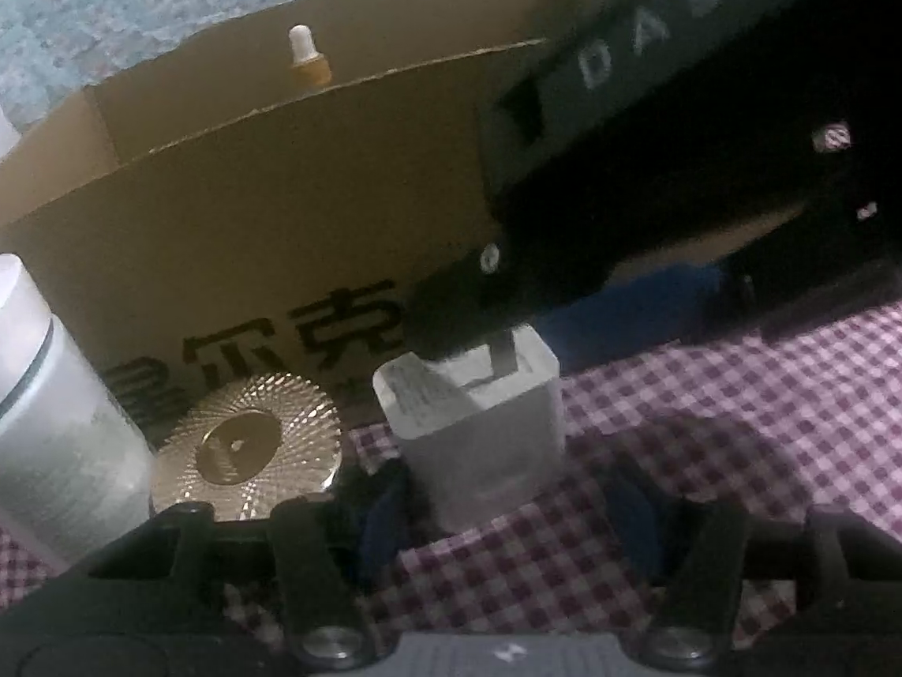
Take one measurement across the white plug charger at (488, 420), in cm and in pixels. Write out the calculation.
Real size ≈ 4.2 cm
Endpoints: (402, 457), (559, 390)
Size in pixels = √((559 − 402)² + (457 − 390)²) = 171 px
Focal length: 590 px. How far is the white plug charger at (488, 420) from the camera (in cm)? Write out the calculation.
Depth = focal length × real size ÷ size in pixels = 590 × 4.2 ÷ 171 = 14.5 cm
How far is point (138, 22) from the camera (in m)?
1.02
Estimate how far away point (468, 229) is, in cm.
16.3
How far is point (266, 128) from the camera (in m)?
0.13
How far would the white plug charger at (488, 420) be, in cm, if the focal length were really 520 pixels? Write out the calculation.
Depth = focal length × real size ÷ size in pixels = 520 × 4.2 ÷ 171 = 12.8 cm
